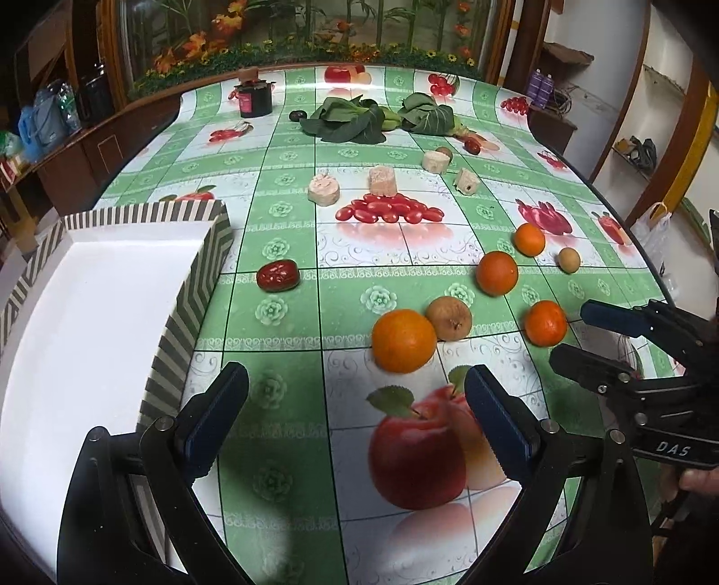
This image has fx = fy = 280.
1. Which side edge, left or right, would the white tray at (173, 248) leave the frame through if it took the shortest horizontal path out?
left
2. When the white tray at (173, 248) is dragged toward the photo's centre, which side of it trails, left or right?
left
